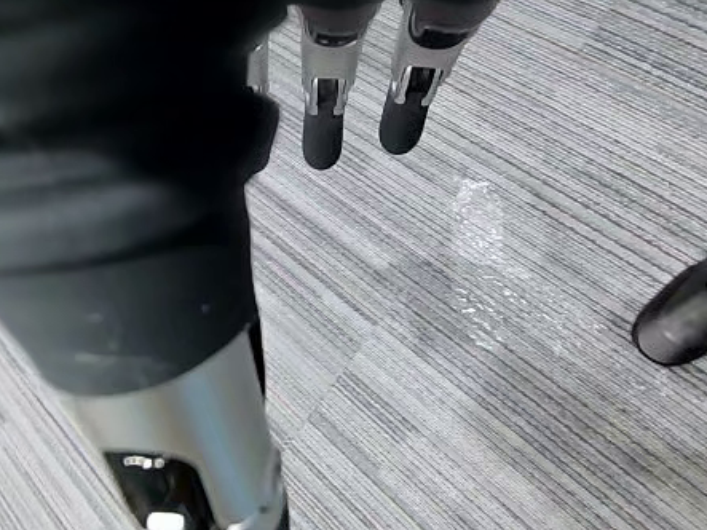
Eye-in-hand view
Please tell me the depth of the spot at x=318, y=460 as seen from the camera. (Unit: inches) About 23.3 in.
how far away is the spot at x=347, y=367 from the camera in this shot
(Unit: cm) About 58.5 cm.
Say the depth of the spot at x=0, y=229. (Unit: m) About 0.042 m.
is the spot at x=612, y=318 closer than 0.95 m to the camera Yes.
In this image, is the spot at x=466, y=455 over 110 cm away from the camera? No.
